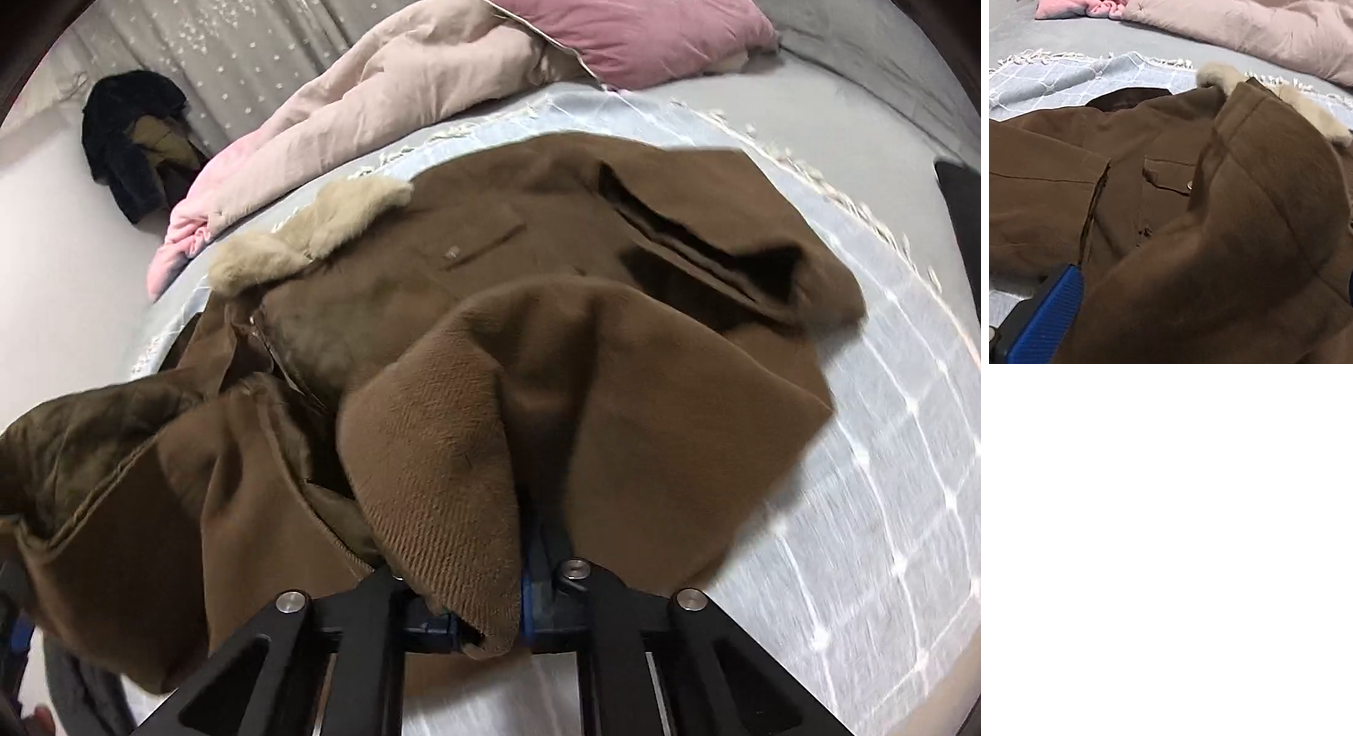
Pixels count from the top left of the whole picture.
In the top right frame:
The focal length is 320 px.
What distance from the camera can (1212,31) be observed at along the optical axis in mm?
763

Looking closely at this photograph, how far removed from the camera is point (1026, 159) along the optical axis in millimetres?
311

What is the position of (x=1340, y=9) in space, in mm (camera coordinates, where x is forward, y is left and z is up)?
(713, -468, 498)

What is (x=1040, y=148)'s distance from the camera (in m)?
0.324

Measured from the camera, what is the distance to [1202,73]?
483mm

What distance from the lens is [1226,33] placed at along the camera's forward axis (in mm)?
758

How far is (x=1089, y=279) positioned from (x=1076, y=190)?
0.087 metres

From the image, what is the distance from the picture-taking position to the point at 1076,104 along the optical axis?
1.554ft

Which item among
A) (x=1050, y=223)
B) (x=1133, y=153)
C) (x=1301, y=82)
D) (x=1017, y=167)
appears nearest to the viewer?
(x=1050, y=223)

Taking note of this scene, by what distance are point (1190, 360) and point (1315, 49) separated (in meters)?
0.801

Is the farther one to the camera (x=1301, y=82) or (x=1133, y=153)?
(x=1301, y=82)

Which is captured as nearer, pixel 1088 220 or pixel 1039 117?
pixel 1088 220

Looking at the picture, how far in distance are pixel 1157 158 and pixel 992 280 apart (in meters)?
0.224

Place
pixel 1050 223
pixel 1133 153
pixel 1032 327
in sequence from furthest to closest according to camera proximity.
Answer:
pixel 1133 153 > pixel 1050 223 > pixel 1032 327

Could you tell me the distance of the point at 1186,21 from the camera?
773 mm

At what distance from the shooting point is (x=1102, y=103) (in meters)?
0.437

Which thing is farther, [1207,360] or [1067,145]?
[1067,145]

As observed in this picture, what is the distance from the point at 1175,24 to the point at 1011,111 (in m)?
0.526

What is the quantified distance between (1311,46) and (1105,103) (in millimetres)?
572

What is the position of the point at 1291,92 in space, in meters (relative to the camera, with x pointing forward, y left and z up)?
(0.495, -0.203, 0.153)

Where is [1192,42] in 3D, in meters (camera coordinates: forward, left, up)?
(0.762, -0.046, 0.360)

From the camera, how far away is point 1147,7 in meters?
0.795

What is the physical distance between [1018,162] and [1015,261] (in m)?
0.112
